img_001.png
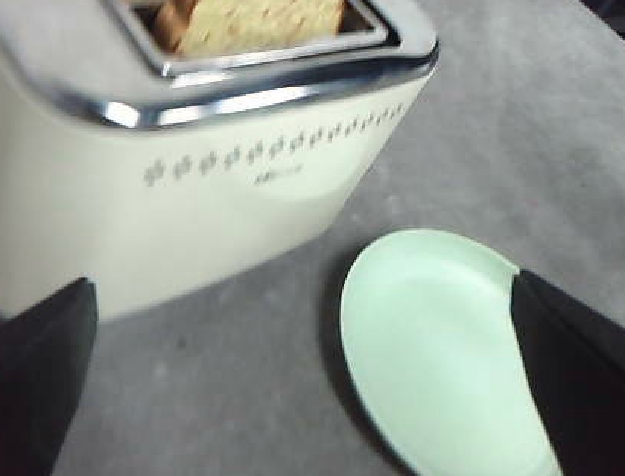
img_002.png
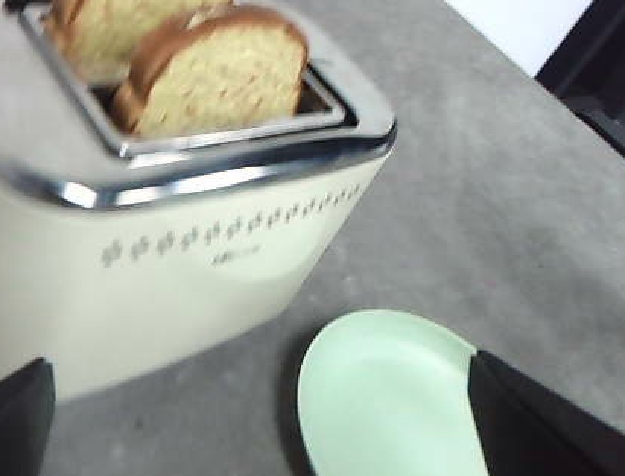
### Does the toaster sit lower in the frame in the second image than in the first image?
yes

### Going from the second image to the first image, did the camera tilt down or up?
down

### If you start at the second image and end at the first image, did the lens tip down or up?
down

